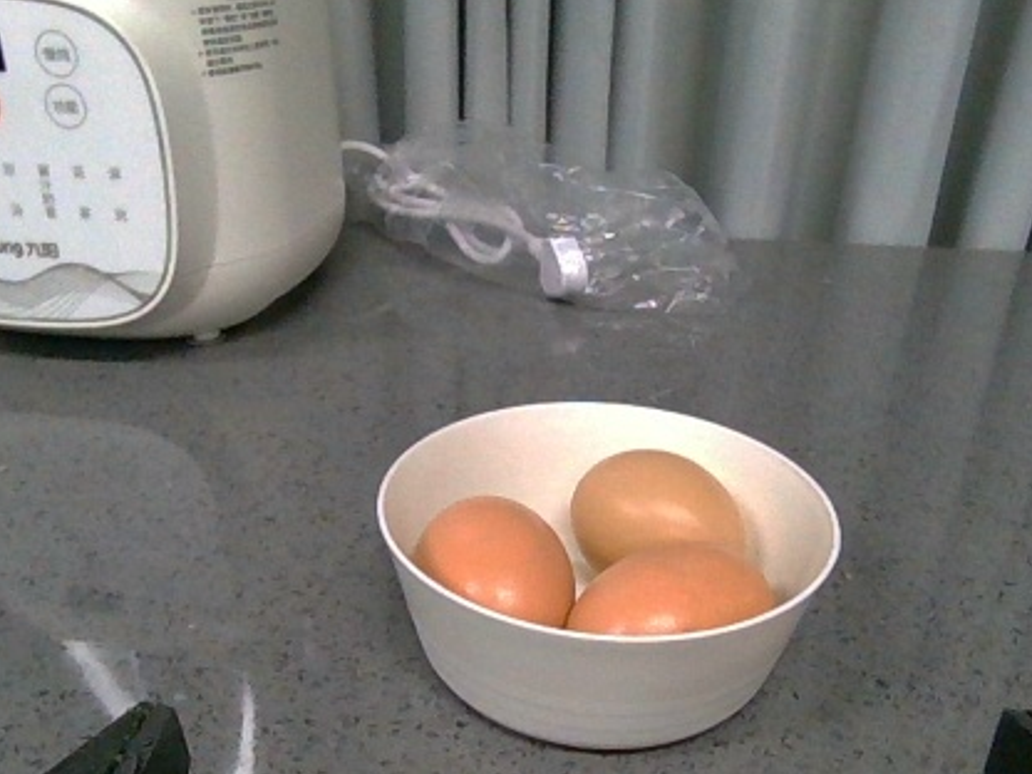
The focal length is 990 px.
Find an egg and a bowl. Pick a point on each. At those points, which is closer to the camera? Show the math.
Egg: at (489, 549), depth ≈ 25.0 cm
Bowl: at (554, 685), depth ≈ 22.6 cm
Depths: 22.6 < 25.0
Closer to the camera: bowl
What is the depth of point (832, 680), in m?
0.273
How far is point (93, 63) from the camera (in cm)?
37.8
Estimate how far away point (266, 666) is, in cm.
27.5
